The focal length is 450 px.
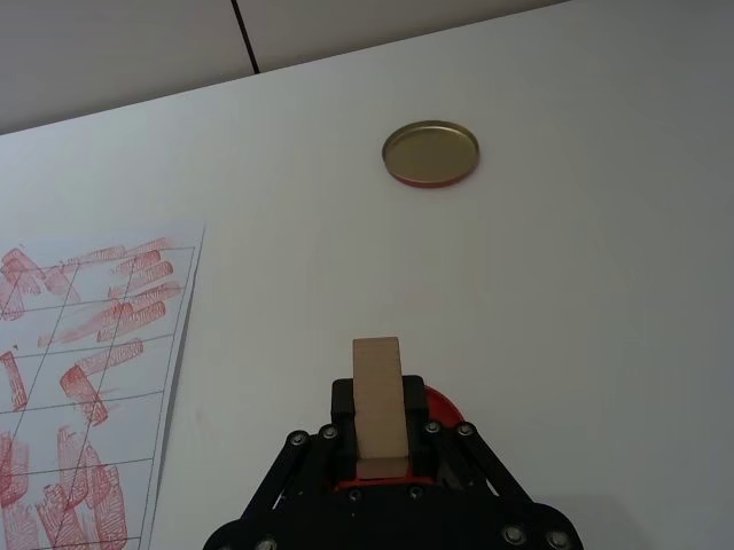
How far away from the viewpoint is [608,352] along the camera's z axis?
0.719ft

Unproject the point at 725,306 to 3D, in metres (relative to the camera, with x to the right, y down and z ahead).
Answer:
(0.182, 0.016, 0.226)

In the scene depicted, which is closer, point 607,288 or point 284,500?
point 284,500

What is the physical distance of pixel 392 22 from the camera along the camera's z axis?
15.41 inches

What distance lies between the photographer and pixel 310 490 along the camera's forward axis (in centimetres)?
12.6

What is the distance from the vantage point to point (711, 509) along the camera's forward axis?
176 millimetres

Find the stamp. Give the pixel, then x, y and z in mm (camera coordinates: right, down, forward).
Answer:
[379, 403], at (5, 44, 153)

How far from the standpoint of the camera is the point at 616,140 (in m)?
0.305

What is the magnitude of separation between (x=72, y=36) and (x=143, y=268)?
0.214 metres

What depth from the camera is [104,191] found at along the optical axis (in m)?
0.325

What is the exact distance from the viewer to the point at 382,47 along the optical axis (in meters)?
0.397

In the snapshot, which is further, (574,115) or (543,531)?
(574,115)

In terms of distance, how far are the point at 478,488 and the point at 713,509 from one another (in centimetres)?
12.2

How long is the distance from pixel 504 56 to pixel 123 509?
399mm

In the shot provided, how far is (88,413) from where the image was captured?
0.229 metres

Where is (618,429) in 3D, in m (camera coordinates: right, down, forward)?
(0.112, 0.068, 0.197)

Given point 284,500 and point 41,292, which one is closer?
point 284,500

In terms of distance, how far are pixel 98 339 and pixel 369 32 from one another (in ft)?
1.070
